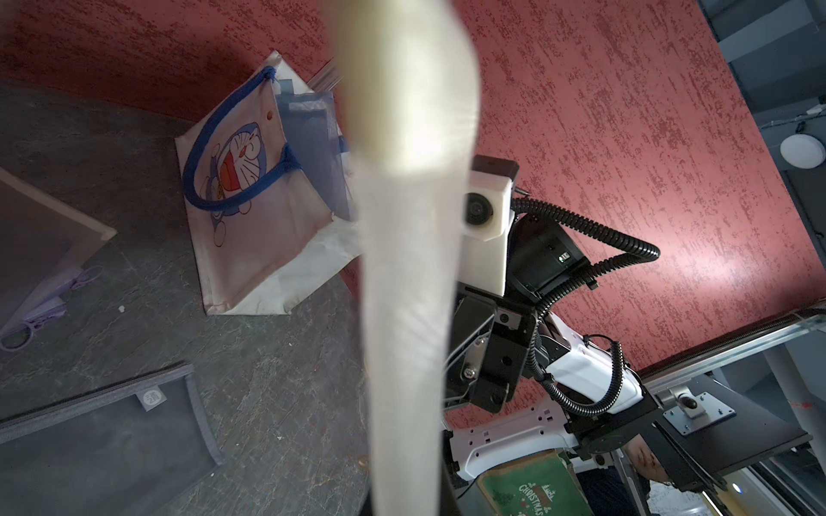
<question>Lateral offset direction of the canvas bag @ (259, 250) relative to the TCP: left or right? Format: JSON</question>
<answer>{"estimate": "left"}</answer>
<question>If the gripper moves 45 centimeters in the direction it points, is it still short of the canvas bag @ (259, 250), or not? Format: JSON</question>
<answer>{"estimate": false}</answer>
